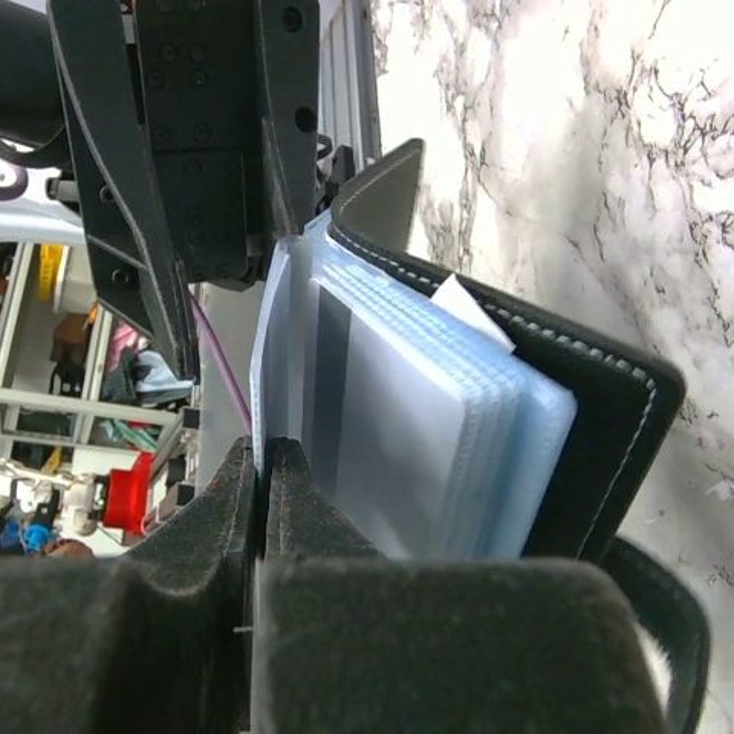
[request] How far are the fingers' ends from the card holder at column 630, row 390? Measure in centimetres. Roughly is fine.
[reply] 8 centimetres away.
